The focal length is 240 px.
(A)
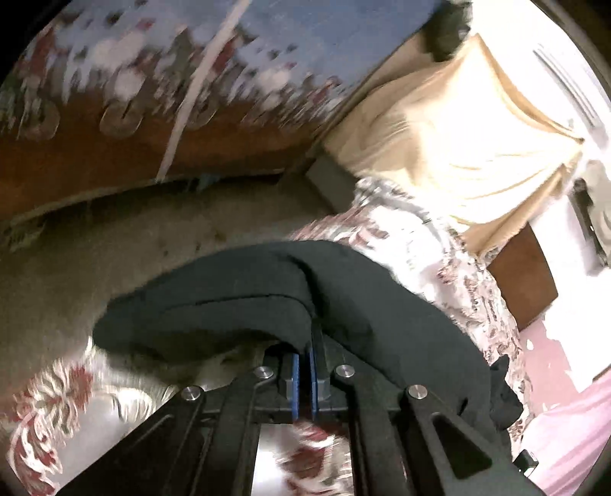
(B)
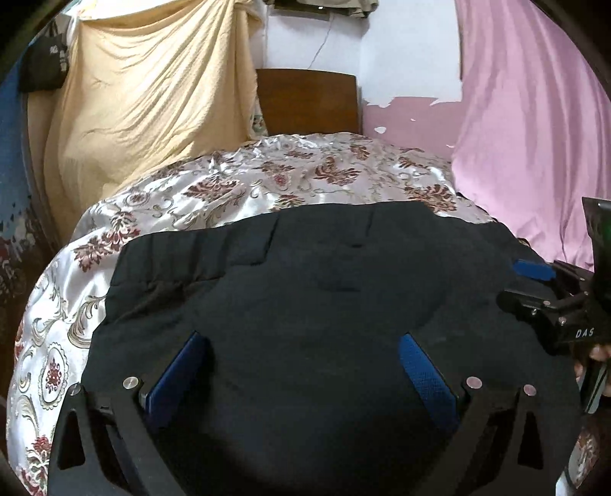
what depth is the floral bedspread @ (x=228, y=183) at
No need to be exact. 56 centimeters
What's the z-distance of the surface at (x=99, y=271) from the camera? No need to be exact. 26 centimeters
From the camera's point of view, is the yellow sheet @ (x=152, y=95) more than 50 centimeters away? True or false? True
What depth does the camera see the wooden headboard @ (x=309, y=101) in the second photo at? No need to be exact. 127 centimeters
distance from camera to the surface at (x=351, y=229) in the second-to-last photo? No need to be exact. 33 centimeters
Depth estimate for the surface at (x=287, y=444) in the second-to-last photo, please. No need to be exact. 11 centimeters
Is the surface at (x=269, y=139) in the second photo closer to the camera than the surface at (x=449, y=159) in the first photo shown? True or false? False
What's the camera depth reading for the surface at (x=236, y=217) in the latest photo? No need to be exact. 43 centimeters
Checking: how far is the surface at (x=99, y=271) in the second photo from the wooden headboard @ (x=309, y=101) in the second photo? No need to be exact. 153 centimeters
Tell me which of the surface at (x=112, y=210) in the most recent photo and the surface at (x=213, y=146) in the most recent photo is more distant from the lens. The surface at (x=213, y=146) in the most recent photo
